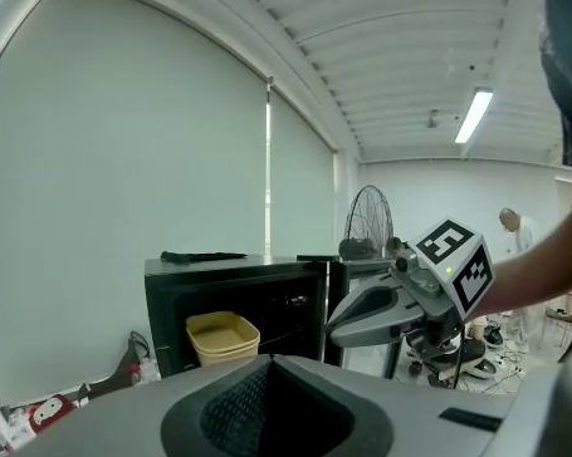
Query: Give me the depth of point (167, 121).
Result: roughly 90.4 cm
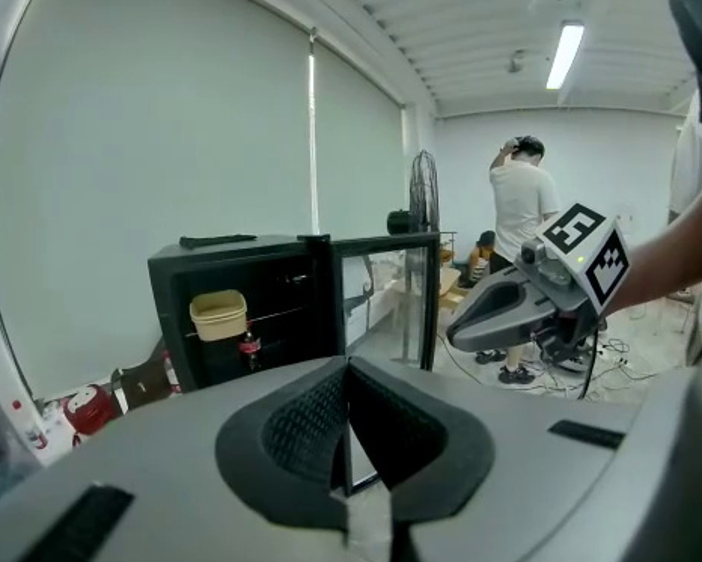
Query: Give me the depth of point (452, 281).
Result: roughly 224.9 cm
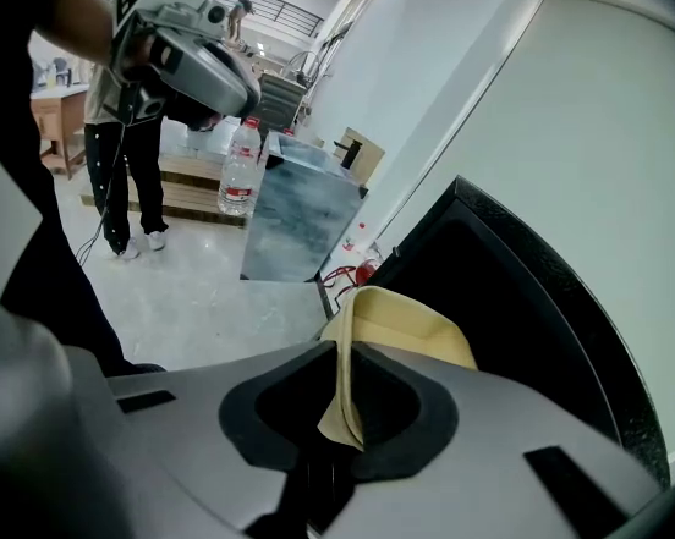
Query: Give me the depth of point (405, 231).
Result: roughly 102.9 cm
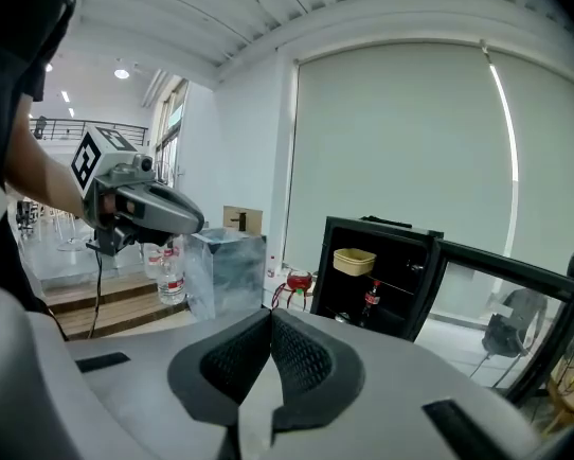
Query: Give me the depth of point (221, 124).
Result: roughly 169.5 cm
